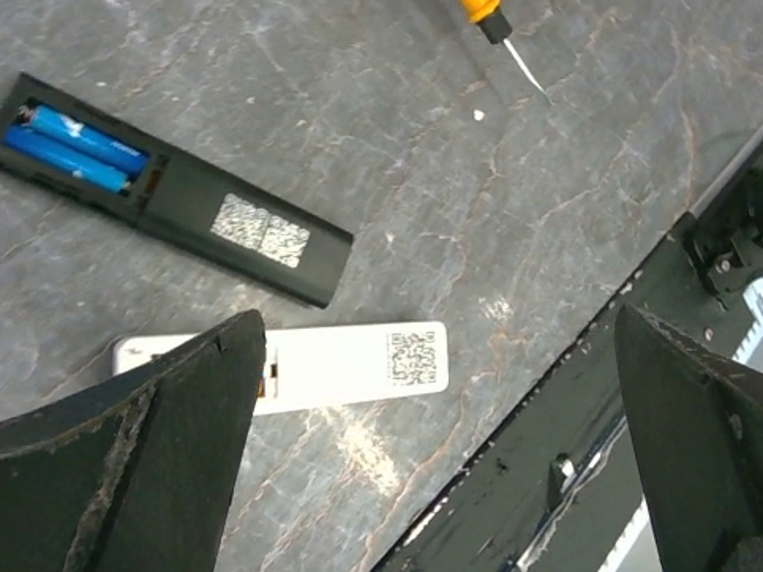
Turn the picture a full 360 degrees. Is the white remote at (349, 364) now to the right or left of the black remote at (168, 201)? Right.
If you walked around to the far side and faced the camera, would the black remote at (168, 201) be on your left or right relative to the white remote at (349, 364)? Right.
